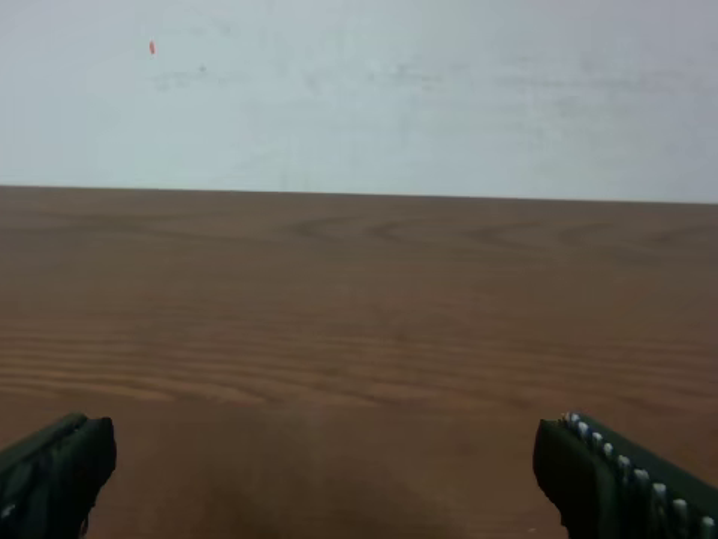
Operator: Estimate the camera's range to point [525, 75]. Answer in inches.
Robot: About 22 inches.
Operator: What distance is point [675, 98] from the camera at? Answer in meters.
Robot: About 0.57 meters.
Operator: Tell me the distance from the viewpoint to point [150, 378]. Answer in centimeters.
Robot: Somewhere near 33 centimeters.
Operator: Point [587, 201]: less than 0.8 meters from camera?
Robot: Yes
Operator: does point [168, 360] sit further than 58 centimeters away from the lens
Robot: No
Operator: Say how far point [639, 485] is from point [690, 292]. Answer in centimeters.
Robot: About 46 centimeters.
